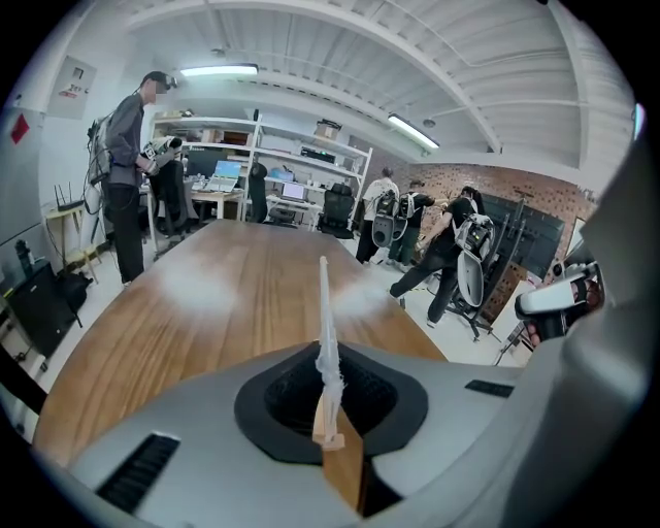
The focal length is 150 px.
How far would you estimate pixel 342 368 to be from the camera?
8.0 cm

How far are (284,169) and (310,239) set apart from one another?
2.400 m

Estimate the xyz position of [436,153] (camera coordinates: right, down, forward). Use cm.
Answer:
(273.6, -270.0, 295.2)

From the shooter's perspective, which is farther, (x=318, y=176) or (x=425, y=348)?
(x=318, y=176)

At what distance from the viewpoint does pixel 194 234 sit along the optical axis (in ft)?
1.436

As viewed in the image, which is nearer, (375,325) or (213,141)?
(375,325)

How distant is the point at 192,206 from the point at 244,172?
1.265 m

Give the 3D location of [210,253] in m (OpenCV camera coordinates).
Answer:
(-0.314, -0.022, 0.368)

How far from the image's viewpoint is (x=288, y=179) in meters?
2.446

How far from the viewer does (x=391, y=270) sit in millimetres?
2838

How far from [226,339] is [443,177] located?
14.301ft

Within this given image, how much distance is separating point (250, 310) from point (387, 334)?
0.250m

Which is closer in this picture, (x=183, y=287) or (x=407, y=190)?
(x=183, y=287)

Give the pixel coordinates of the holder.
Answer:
[323,309]

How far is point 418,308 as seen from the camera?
1876mm

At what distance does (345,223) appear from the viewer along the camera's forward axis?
2.652 m

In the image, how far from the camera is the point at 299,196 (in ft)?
7.716

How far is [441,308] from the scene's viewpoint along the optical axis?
151.4 cm
